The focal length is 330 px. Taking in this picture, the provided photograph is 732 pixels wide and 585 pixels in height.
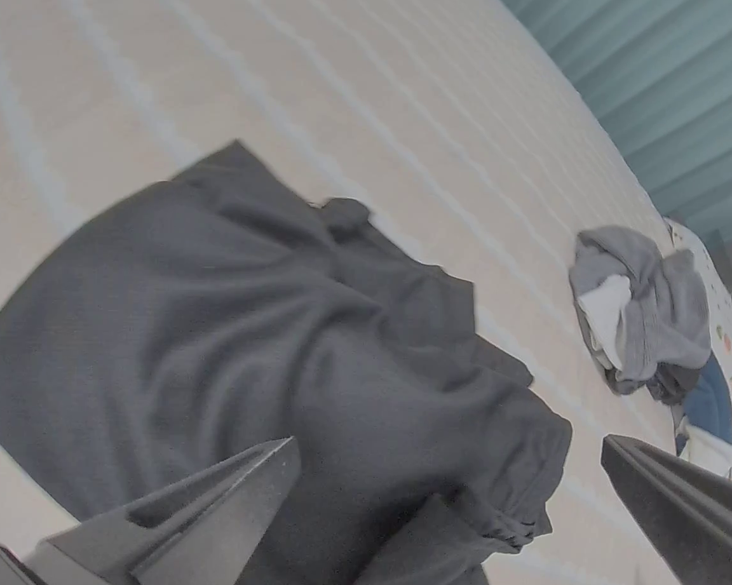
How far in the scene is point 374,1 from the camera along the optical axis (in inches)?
14.07

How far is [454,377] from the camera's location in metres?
0.19

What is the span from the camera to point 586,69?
0.98 metres

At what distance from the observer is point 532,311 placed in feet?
0.94

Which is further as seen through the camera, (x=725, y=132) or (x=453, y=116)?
(x=725, y=132)

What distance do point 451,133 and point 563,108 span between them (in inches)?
21.86

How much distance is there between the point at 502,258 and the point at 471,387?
6.14 inches

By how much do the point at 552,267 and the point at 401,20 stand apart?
389 millimetres

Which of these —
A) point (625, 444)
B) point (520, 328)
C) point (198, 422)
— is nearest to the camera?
point (625, 444)

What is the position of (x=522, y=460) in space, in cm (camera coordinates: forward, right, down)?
(18.9, 9.9, 11.4)

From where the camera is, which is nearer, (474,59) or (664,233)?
(474,59)

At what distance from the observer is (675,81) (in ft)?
2.51

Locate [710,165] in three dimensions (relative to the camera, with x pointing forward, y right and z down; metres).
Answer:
(0.840, 1.404, -0.548)

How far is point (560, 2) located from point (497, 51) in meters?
0.90

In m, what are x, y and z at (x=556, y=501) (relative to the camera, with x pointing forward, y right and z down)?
(0.225, 0.154, 0.185)

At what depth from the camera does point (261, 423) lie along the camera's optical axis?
137 millimetres

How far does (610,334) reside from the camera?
0.30 meters

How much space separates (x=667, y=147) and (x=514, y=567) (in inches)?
62.45

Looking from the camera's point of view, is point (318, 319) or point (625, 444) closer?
point (625, 444)

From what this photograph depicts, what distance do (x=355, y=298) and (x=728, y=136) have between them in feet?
5.37

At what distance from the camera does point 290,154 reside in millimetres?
220

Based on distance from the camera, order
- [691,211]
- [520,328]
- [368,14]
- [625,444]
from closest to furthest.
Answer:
1. [625,444]
2. [520,328]
3. [368,14]
4. [691,211]

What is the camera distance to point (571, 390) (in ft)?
0.92
